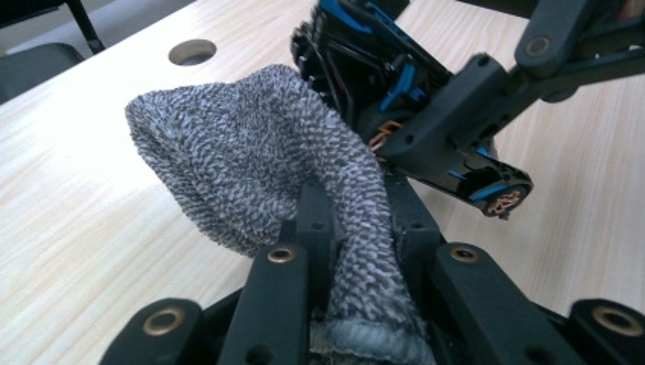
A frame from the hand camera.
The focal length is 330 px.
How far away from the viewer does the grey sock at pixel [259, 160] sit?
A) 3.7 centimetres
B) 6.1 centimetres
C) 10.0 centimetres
C)
